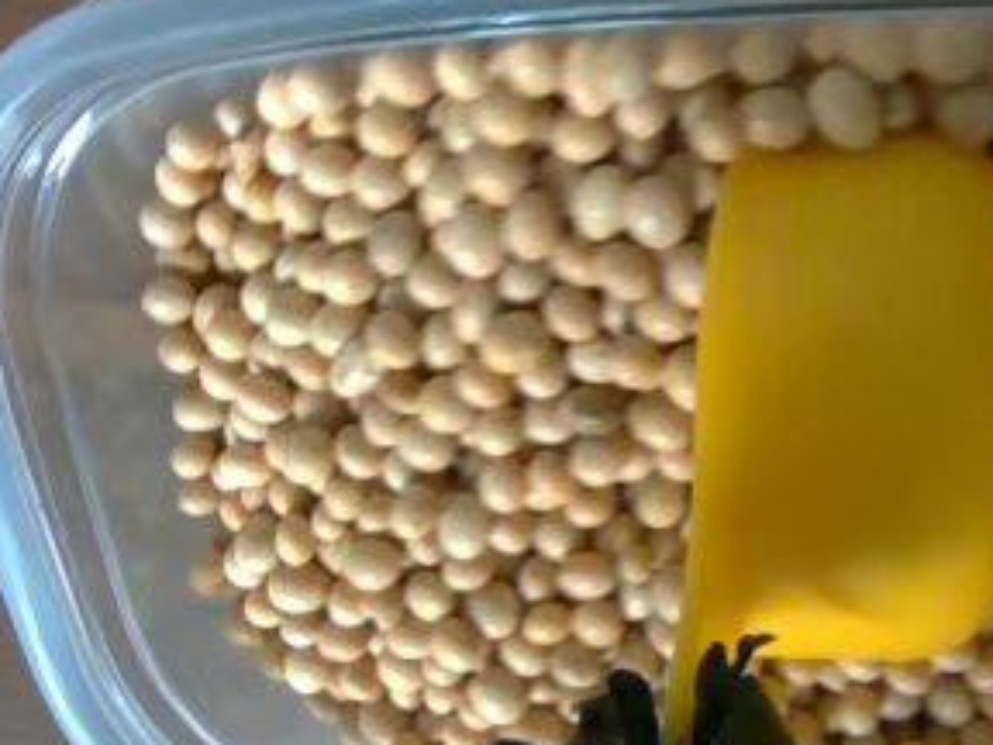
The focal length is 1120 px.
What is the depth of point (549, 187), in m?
0.126
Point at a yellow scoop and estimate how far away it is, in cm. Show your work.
Location: (863, 329)
Opposite edges: (838, 656), (881, 147)
Apparent span = sqrt((881 - 838)^2 + (656 - 147)^2) = 511 px
Physical span ≈ 5.3 cm
Distance from the camera = focal length * physical span / apparent span = 1120 * 5.3 / 511 = 11.6 cm
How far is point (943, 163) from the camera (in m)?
0.113
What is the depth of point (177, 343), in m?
0.142
